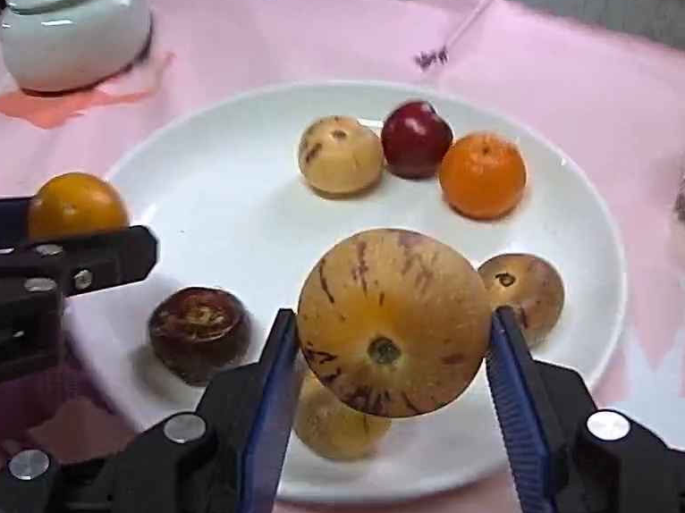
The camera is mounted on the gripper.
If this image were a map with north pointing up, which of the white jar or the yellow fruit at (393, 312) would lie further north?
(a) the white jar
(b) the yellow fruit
a
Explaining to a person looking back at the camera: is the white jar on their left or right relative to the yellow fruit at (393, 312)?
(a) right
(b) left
a
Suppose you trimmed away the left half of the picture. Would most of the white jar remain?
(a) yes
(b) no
b
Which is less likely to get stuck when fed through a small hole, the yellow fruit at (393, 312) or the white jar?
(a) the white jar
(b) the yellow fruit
b
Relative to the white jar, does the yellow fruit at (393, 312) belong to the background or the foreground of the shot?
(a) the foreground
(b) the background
a
